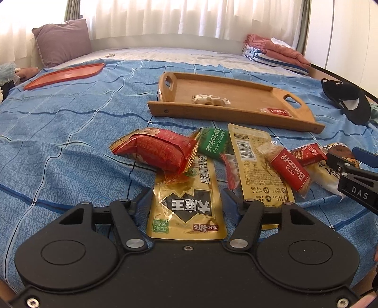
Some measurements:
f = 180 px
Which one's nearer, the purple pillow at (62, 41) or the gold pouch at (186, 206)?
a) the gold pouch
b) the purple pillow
a) the gold pouch

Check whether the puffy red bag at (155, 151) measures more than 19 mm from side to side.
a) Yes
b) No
a) Yes

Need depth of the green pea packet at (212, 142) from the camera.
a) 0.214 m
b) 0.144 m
a) 0.214 m

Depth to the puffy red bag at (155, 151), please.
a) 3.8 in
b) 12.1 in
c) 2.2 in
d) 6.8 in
d) 6.8 in

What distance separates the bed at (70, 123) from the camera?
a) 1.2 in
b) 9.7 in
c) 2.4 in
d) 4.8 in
b) 9.7 in

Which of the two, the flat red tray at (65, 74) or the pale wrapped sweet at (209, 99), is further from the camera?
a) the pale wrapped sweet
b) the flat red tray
b) the flat red tray

